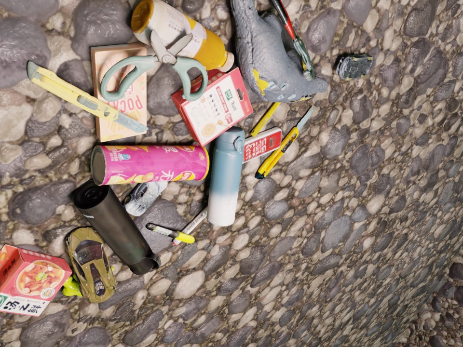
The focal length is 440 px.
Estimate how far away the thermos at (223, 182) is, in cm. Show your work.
Edge pixels: (231, 127), (218, 226)
True span across the view ~ 21.0 cm
Span in the image = sqrt((231 - 218)**2 + (226 - 127)**2) = 100 px
Distance = focal length * true span / span in the image = 440 * 21.0 / 100 = 92.4 cm
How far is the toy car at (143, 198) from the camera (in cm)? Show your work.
Edge pixels: (162, 181), (132, 215)
True span across the view ~ 9.0 cm
Span in the image = sqrt((162 - 132)**2 + (215 - 181)**2) = 45 px
Distance = focal length * true span / span in the image = 440 * 9.0 / 45 = 88.0 cm
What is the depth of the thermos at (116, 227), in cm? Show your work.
Edge pixels: (83, 184), (152, 270)
True span across the view ~ 21.3 cm
Span in the image = sqrt((152 - 83)**2 + (270 - 184)**2) = 110 px
Distance = focal length * true span / span in the image = 440 * 21.3 / 110 = 85.2 cm
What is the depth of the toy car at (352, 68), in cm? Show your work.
Edge pixels: (336, 67), (371, 67)
True span across the view ~ 7.9 cm
Span in the image = 371 - 336 = 35 px
Distance = focal length * true span / span in the image = 440 * 7.9 / 35 = 99.3 cm
